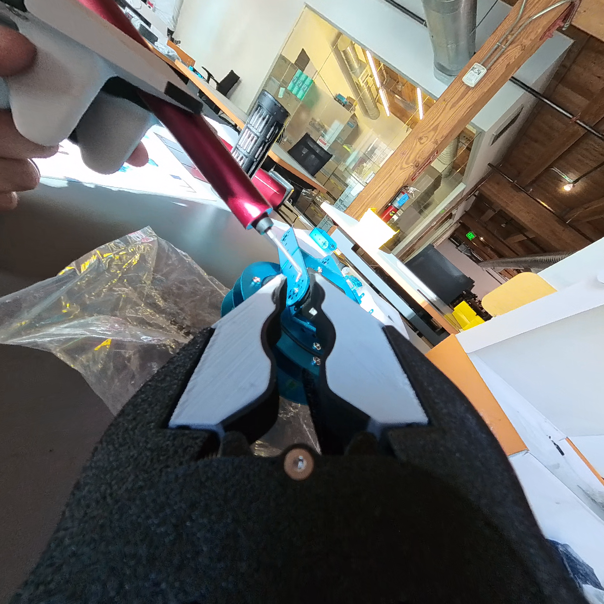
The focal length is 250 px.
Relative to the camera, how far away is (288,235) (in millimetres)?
221

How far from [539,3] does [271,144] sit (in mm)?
2942

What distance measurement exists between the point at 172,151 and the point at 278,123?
21.3 centimetres

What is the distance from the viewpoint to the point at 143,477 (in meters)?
0.053

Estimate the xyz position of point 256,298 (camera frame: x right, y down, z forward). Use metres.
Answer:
(-0.020, -0.002, 0.111)

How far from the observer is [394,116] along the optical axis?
397.0 cm

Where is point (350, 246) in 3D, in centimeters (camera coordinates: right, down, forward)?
(27.1, -30.9, 140.2)

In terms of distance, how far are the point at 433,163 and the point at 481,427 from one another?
4496 millimetres

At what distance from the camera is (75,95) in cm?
11.3

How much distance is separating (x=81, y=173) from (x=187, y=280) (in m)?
0.162

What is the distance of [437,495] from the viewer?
0.047 metres

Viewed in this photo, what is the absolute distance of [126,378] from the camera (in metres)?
0.149

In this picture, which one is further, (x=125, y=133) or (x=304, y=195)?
(x=304, y=195)

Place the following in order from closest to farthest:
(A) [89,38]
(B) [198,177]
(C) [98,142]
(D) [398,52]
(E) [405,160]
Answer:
(A) [89,38] < (C) [98,142] < (B) [198,177] < (E) [405,160] < (D) [398,52]

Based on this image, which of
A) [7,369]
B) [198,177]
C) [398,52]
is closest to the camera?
[7,369]

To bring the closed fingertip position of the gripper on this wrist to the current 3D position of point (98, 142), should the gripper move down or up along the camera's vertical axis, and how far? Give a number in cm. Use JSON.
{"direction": "up", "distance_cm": 7.9}

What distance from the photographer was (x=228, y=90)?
4.672 metres

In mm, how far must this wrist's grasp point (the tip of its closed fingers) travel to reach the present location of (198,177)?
428

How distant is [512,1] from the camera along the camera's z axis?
2.584m

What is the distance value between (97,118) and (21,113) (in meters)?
0.040

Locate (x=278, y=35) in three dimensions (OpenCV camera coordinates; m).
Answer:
(-0.399, -4.533, 4.313)

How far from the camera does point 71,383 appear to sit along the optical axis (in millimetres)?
136

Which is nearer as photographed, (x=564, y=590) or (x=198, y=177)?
(x=564, y=590)

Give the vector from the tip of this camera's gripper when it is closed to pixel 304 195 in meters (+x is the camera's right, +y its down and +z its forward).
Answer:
(0.035, -1.791, 4.145)

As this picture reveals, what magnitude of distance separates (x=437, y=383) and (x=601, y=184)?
21.589ft

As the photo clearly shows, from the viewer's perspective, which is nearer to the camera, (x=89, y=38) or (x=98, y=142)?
(x=89, y=38)

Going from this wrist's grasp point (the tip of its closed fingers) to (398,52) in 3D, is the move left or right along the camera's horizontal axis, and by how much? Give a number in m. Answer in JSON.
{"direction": "right", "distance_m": 1.356}
